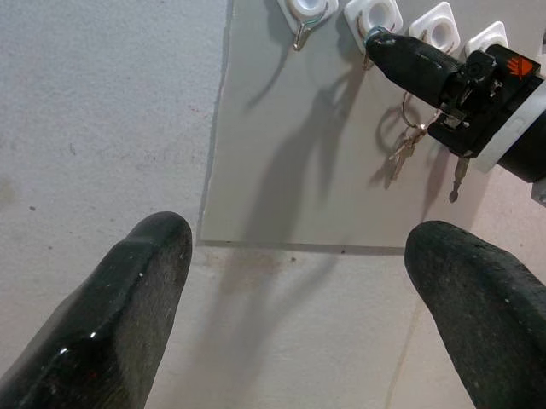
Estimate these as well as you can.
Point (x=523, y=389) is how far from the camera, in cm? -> The camera is 5.9 cm from point (x=523, y=389).
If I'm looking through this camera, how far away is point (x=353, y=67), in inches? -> About 11.0 in from the camera.
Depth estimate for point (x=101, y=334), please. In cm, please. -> Approximately 5.5 cm.
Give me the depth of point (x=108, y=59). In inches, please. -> The depth is 9.0 in.
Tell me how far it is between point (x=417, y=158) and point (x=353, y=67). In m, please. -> The distance is about 0.109 m.
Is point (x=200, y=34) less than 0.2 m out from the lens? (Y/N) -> N.
